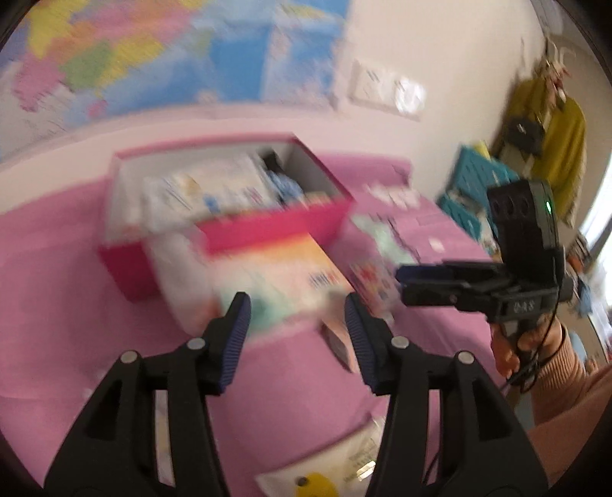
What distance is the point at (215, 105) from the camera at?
around 31 cm
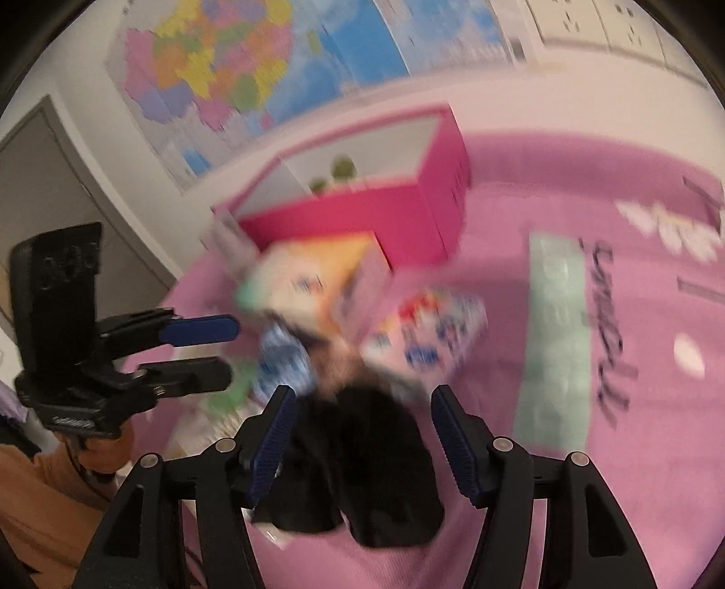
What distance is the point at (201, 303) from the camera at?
around 40 cm
